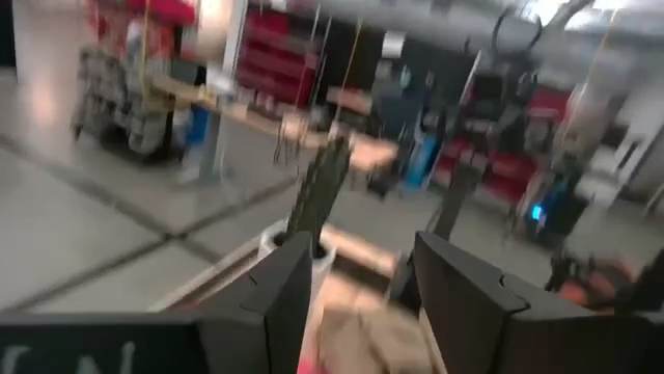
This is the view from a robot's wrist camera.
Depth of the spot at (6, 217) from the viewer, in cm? 204.7
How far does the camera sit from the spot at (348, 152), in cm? 53.7
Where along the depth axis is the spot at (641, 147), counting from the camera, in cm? 385.7
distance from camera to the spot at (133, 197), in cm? 263.5
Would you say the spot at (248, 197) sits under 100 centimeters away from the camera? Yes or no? No
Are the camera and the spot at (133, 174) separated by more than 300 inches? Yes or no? No
